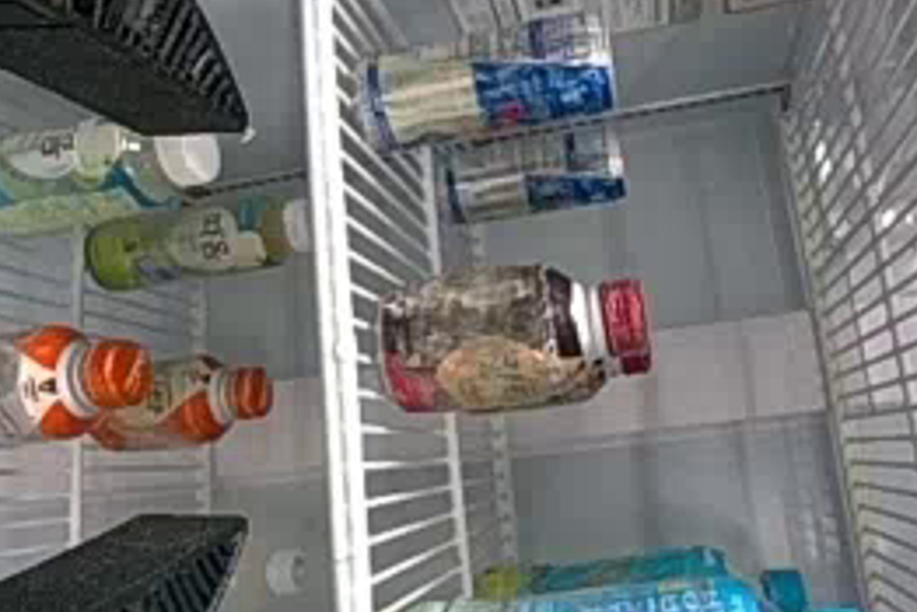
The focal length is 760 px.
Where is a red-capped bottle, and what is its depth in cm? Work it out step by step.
Position in the image: (484, 337)
Edge pixels: (379, 339), (649, 339)
Apparent size = 649 - 379 = 270 px
Actual size ≈ 13.0 cm
Depth = focal length · actual size / apparent size = 760 · 13.0 / 270 = 36.6 cm
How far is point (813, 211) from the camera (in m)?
0.624
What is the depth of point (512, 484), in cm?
66.2
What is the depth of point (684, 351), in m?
0.642
